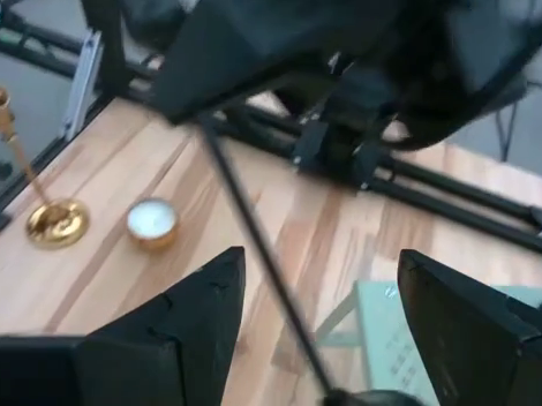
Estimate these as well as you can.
Question: Sideways move to line up with the tall gold holder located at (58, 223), please. Report lengths in cm. Tell me briefly.
Answer: 28.5cm left to line up with the tall gold holder.

Question: Distance the end effector must still advance to draw level with the tall gold holder? Report lengths in cm. Tell me briefly.
Answer: 30.8cm forward.

